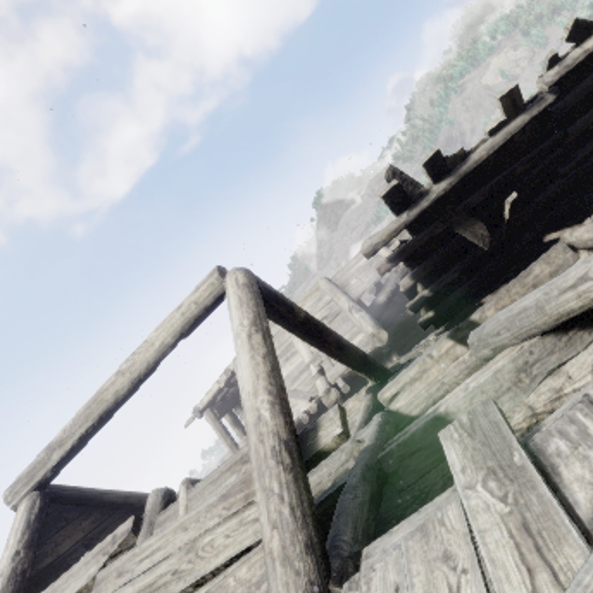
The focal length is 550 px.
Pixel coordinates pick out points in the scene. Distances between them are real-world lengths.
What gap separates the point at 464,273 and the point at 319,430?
6.47 m

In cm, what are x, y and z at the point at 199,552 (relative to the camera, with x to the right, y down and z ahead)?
(-82, 217, 534)

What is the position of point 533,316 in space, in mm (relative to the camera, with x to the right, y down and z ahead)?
(2418, 176, 5535)

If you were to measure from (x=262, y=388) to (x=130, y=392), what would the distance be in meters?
3.86

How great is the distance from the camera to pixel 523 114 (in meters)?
8.31

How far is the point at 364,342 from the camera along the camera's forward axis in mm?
17181

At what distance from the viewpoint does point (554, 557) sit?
265 centimetres

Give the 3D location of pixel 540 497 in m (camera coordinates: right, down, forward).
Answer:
(1.28, 1.02, 3.00)

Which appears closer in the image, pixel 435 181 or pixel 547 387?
pixel 547 387

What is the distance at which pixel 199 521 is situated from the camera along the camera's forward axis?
571 centimetres

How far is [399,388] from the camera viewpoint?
10129mm

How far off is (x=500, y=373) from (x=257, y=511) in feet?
9.26

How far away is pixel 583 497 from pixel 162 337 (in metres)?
6.73

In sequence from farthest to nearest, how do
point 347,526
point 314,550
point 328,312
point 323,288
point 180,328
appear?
point 323,288, point 328,312, point 180,328, point 347,526, point 314,550

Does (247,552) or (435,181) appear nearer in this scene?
(247,552)

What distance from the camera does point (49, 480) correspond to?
31.6ft

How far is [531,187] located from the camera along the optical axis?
988 cm

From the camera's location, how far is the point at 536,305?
547 cm

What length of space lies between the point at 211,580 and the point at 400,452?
2.20 meters

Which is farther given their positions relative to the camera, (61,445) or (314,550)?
(61,445)

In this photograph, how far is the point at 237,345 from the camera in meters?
6.78

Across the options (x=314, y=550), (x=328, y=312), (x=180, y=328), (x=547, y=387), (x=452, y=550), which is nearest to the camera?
(x=452, y=550)

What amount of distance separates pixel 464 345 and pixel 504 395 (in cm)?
403
